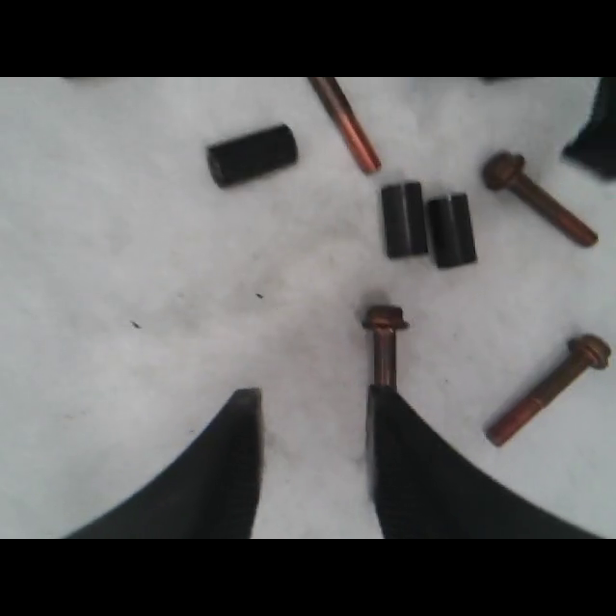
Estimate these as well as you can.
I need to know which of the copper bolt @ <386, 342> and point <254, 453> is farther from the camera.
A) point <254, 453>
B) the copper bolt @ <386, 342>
B)

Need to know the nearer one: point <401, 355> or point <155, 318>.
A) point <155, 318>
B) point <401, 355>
A)

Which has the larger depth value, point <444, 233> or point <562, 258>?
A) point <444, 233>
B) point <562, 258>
B)

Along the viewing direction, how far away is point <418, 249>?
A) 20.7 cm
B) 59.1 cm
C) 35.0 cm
A)

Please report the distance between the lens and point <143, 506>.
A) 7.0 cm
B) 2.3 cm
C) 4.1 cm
A)

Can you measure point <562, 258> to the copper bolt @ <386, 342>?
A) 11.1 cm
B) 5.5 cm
A)

